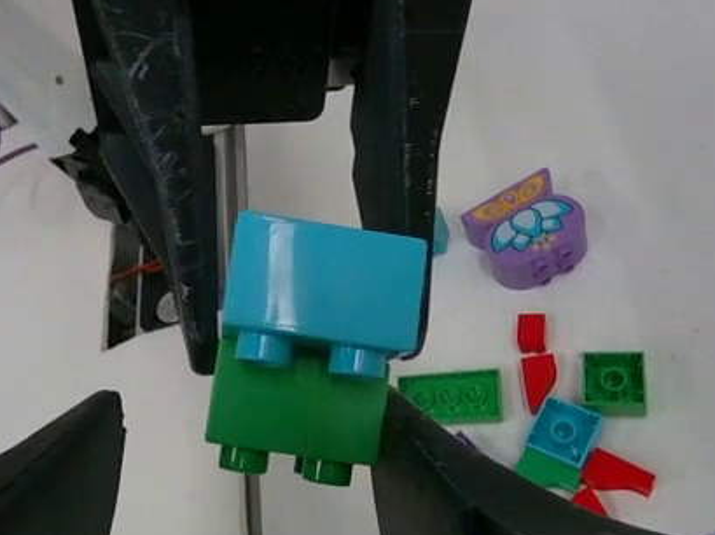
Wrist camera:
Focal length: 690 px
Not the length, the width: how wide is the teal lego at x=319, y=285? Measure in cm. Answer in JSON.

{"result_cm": 2.0}

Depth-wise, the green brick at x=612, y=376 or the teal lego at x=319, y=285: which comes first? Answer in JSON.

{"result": "teal lego"}

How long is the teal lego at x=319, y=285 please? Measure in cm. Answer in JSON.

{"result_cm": 3.2}

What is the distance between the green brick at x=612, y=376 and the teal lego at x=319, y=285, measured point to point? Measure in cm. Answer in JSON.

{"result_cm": 32.9}

